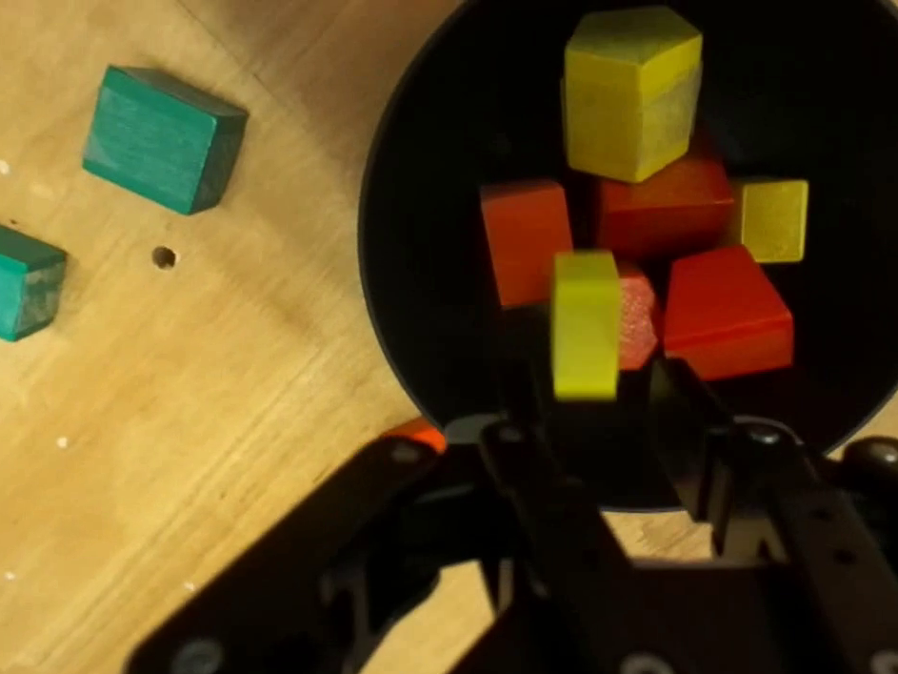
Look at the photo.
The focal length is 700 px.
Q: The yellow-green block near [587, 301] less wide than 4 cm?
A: yes
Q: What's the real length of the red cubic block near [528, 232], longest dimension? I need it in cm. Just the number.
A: 3.9
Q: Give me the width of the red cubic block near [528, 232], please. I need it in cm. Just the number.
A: 2.7
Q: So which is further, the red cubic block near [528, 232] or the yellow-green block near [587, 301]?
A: red cubic block
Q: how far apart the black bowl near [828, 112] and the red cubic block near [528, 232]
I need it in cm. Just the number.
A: 10.0
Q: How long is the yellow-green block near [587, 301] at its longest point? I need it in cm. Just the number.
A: 4.3
